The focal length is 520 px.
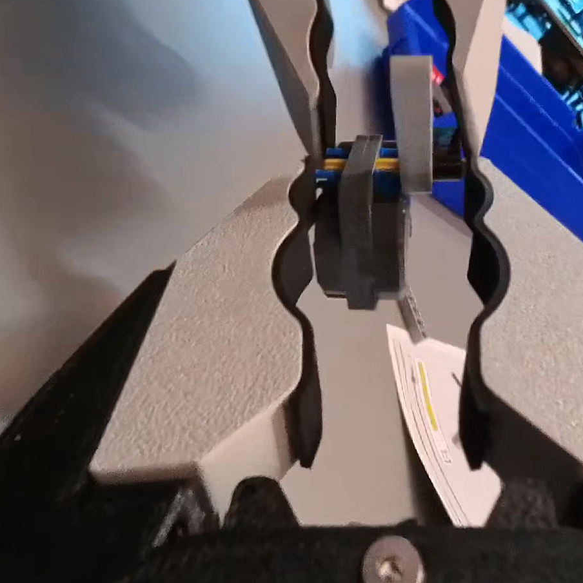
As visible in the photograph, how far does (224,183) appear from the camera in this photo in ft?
0.897

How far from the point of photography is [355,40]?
1.566 ft

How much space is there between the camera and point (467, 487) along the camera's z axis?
268 millimetres

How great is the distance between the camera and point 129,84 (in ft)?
0.860

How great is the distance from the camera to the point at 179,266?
0.099m

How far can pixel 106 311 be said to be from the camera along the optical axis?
0.207 meters

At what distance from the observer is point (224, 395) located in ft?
0.251
